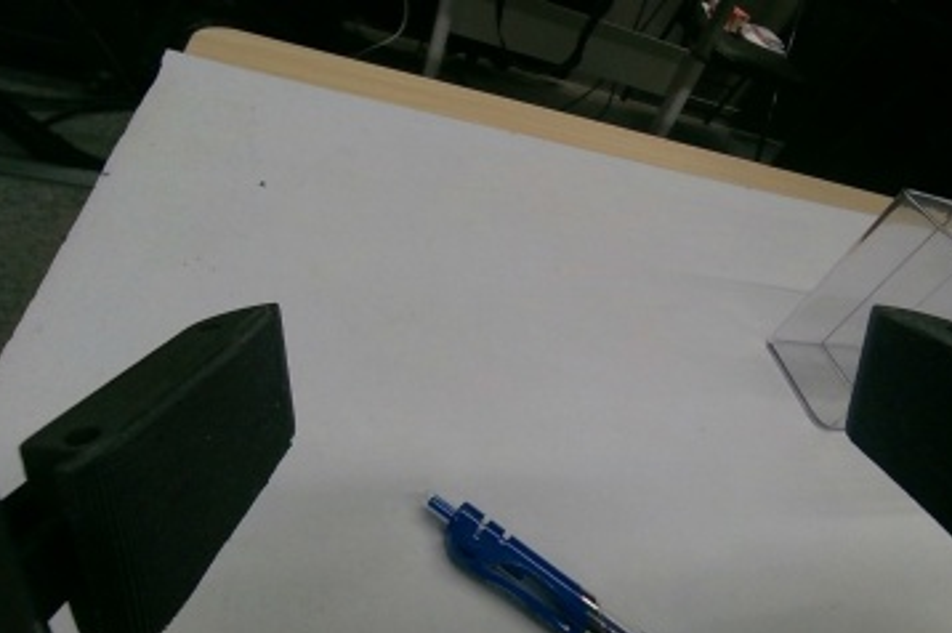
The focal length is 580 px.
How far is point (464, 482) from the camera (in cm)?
19.7
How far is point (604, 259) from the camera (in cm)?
32.1
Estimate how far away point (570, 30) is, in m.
1.33
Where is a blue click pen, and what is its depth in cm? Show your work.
Pixel: (487, 551)
Edge pixels: (517, 597), (543, 560)
Apparent span = √((543 - 517)² + (597 - 560)²) = 45 px
Actual span ≈ 1.3 cm
Distance = focal length · actual span / apparent span = 580 · 1.3 / 45 = 16.8 cm
